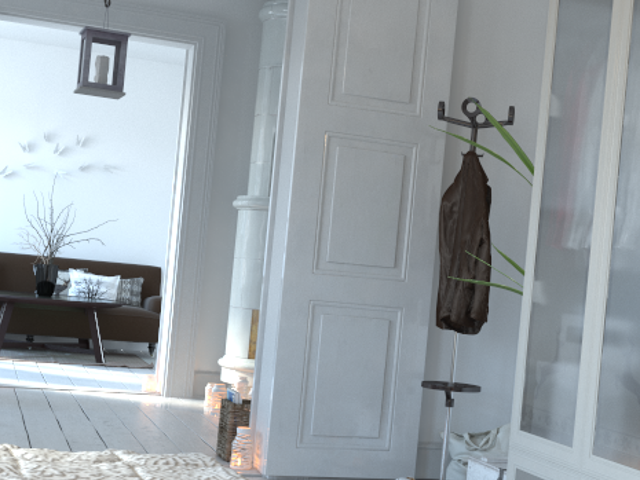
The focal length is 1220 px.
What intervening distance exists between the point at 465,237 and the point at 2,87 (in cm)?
778

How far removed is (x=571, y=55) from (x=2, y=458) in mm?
5262

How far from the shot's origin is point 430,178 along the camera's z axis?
5.33m

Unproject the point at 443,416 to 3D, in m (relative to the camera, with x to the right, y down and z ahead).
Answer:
(0.55, 0.79, 5.43)

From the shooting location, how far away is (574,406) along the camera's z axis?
5.81 meters

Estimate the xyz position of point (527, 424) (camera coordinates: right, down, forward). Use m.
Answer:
(1.09, 0.97, 6.30)

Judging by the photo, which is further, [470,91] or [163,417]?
[163,417]

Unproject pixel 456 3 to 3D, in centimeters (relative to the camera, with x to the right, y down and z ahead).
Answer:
(60, -104, 537)

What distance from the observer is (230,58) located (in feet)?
27.2

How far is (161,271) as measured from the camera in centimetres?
1213

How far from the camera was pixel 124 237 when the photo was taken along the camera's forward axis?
1204 cm

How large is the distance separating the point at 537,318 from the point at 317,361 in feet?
4.88

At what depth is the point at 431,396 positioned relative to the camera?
5416 millimetres

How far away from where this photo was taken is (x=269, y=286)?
5.45 metres

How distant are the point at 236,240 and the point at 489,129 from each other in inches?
113

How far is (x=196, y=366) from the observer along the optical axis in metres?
8.21

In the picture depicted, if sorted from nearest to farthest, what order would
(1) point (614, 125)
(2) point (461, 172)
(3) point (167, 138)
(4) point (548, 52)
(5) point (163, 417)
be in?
(1) point (614, 125)
(4) point (548, 52)
(2) point (461, 172)
(5) point (163, 417)
(3) point (167, 138)

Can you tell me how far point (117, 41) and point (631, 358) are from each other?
305 cm

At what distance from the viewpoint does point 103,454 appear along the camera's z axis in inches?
67.5

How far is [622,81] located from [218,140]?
5189 millimetres

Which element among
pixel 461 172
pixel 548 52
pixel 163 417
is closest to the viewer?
pixel 548 52

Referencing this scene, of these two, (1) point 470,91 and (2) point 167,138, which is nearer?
(1) point 470,91

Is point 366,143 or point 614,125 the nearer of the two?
point 614,125
